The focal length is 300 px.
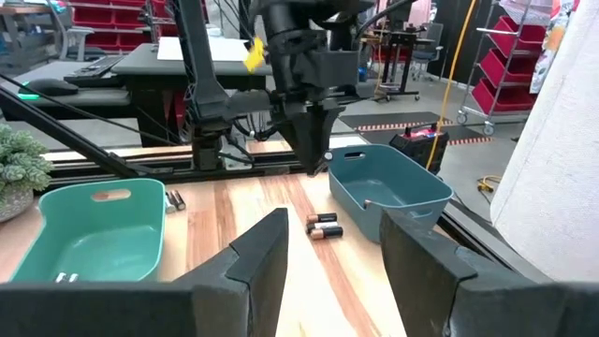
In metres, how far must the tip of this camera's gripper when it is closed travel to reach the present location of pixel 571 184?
0.152

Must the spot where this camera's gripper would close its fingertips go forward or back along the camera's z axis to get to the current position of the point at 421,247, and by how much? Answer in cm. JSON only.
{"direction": "back", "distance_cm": 3.3}

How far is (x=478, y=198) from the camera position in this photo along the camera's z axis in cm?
223.1

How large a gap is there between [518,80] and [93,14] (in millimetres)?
4868

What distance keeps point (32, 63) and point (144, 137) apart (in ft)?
11.750

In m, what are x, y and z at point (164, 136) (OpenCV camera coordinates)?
(-0.419, -0.103, 0.909)

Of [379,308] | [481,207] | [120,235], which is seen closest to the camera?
[379,308]

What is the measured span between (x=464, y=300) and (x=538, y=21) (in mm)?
4124

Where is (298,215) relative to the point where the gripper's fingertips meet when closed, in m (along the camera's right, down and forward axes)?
(-0.019, 0.058, 0.399)

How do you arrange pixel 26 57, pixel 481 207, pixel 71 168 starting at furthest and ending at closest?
1. pixel 26 57
2. pixel 481 207
3. pixel 71 168

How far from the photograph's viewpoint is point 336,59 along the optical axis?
29.1 cm

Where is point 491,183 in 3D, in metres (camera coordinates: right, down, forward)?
(1.544, 0.112, 2.458)

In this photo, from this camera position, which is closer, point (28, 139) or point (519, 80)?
point (28, 139)

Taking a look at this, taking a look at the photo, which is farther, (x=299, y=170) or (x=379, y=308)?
(x=299, y=170)

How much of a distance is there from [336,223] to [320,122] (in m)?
0.193

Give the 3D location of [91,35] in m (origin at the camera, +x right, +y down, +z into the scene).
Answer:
(-2.481, -1.581, 3.499)

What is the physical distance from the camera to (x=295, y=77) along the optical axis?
32.2 centimetres

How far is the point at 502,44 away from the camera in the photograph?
319.0 cm

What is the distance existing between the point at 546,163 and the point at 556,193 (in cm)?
1.9

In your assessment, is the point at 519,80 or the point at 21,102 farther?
the point at 519,80

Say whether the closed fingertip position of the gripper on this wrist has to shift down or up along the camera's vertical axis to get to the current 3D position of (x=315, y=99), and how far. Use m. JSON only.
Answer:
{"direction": "up", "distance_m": 0.096}

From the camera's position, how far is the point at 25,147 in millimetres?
425

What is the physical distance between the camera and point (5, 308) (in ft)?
0.113

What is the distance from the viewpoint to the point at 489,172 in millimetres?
2631

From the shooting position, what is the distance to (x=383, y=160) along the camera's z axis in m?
0.600

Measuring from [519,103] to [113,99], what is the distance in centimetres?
410.5

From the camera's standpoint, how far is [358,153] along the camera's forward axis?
59.8 centimetres
